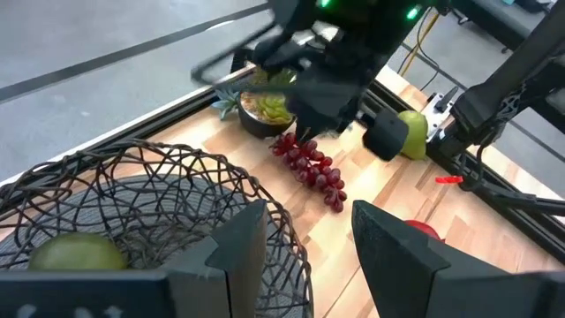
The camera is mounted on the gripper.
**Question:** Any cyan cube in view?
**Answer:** No.

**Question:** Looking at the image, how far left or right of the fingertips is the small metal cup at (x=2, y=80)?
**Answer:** No small metal cup in view, so I can't say.

